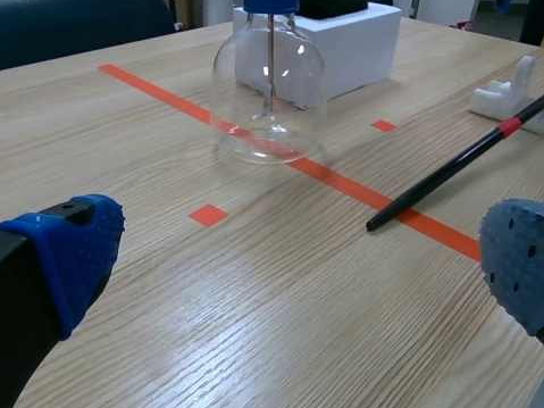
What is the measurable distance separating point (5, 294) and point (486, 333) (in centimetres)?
22.9

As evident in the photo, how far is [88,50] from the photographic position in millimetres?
672

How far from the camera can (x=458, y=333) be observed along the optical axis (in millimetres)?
232

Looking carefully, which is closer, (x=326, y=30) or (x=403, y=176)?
(x=403, y=176)

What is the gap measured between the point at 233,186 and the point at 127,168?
88mm

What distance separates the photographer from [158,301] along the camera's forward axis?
0.783ft

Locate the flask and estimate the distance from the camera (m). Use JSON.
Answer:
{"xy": [268, 90], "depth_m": 0.330}

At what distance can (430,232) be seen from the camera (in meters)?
0.302

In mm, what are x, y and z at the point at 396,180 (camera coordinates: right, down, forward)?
(98, -19, 357)

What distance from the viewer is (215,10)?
2521mm

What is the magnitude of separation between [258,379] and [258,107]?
7.94 inches

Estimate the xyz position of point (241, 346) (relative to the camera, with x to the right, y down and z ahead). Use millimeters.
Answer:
(-15, 70, 218)

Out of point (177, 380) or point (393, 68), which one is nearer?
point (177, 380)

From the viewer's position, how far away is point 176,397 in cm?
19.3

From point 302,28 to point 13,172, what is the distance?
0.925ft

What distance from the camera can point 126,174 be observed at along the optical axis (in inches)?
13.56

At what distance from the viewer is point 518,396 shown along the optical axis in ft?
0.665

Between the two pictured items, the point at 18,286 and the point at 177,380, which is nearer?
the point at 18,286
